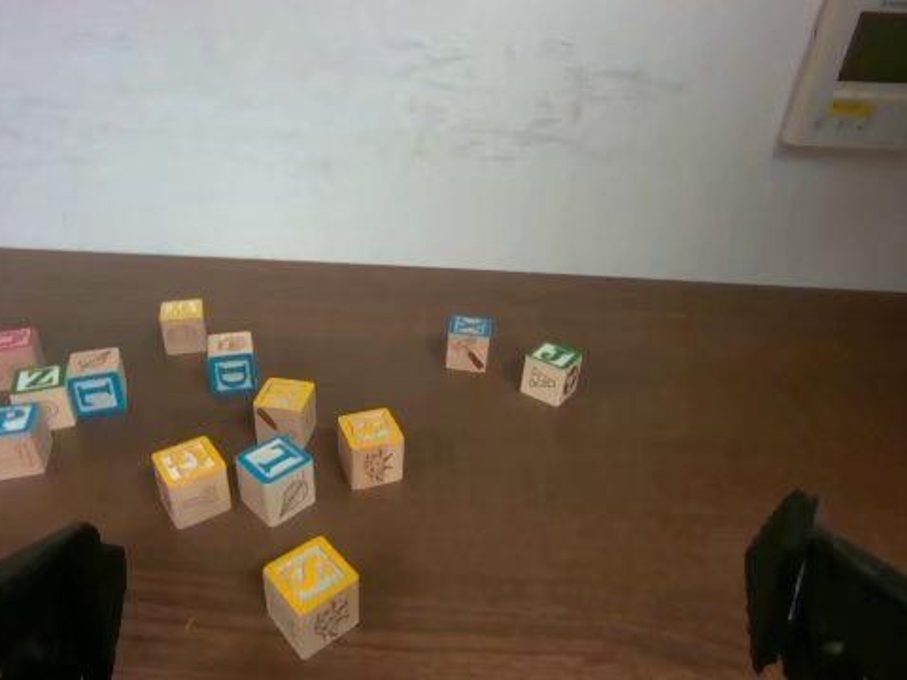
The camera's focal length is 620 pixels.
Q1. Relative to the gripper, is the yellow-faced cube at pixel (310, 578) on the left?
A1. yes

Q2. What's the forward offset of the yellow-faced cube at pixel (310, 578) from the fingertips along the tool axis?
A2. Approximately 0.12 metres.

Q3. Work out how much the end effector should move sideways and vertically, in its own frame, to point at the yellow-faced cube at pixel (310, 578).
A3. Left by 0.04 metres, then down by 0.13 metres.

